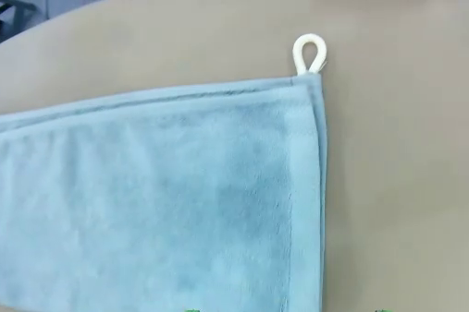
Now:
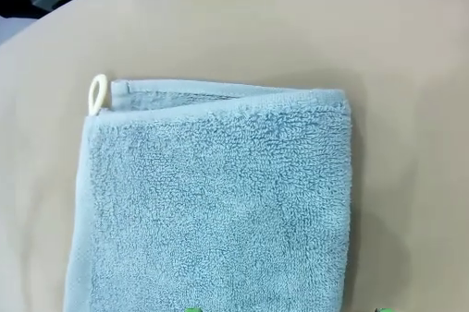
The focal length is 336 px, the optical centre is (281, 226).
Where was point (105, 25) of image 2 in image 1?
[13, 71]
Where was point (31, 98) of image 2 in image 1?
out of view
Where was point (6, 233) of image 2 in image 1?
out of view
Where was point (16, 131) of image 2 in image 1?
out of view
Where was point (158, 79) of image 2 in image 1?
[52, 107]
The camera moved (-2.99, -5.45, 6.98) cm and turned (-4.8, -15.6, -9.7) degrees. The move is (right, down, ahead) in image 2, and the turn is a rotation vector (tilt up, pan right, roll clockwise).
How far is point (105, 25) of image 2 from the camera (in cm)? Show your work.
In image 1: (13, 71)
Lens distortion: too large to triangulate
Depth by eye ~ 18.5 cm
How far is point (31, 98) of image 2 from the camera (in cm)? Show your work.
In image 1: out of view, so can't triangulate
Depth by eye ~ 23.3 cm
